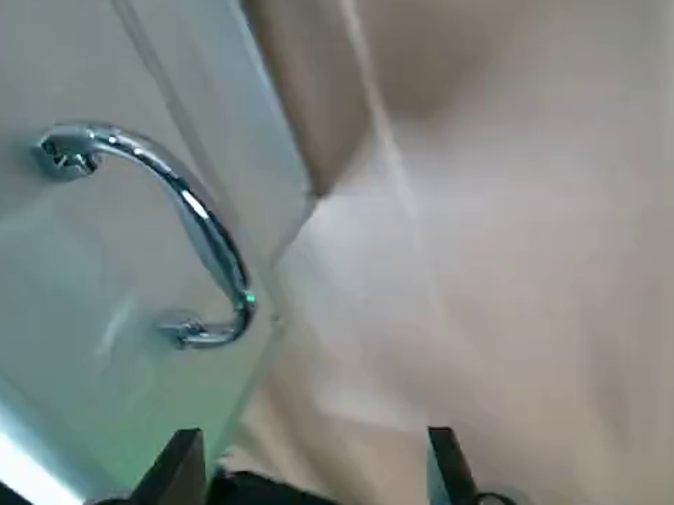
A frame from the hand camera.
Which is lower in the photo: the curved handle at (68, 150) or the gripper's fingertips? the gripper's fingertips
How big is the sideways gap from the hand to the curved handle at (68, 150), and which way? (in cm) left: 10.2 cm
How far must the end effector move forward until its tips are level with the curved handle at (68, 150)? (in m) 0.068 m
